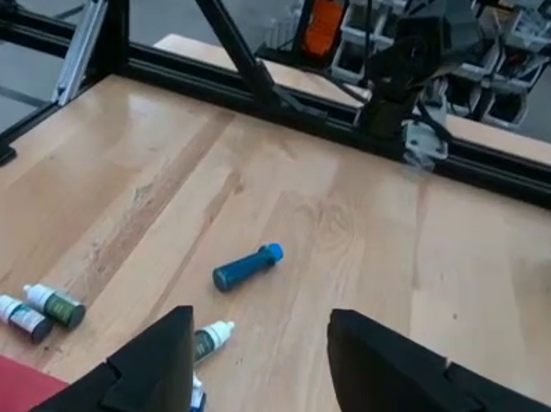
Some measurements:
Determine if the end effector, advanced 10 centimetres along its pointing direction, would still be short of the blue marker near [231, 273].
A) Yes
B) No
Answer: A) Yes
